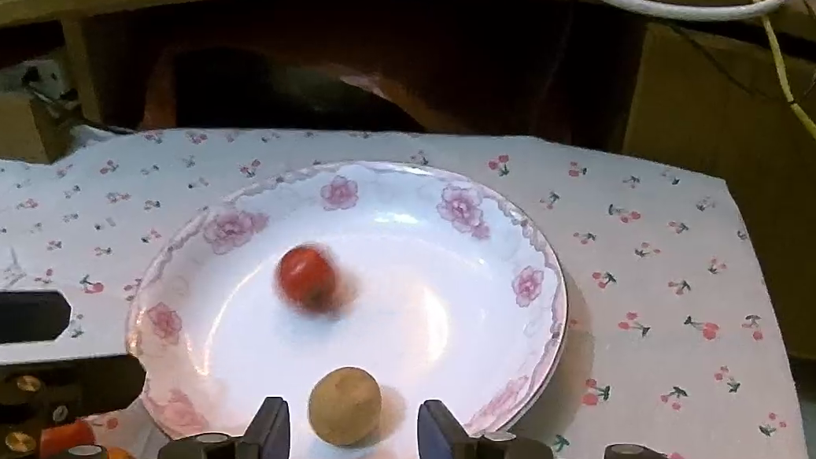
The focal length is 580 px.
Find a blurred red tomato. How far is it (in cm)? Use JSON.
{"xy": [307, 275], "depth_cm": 25.2}
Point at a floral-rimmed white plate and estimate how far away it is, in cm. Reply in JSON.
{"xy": [541, 268], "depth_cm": 23.4}
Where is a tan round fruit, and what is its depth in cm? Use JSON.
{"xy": [345, 405], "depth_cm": 19.9}
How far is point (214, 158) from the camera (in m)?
0.380
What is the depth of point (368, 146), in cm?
36.8
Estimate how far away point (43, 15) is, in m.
0.364
